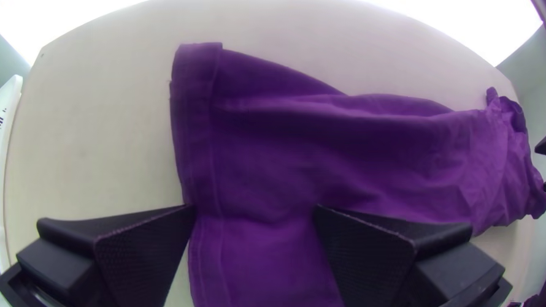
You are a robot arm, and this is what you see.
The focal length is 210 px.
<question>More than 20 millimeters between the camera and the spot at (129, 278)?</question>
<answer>Yes.</answer>
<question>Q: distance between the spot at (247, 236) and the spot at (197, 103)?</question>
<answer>About 78 millimeters.</answer>
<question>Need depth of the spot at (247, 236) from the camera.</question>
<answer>About 108 millimeters.</answer>
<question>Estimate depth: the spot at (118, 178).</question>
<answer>About 122 millimeters.</answer>
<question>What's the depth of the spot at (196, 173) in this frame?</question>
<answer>About 105 millimeters.</answer>
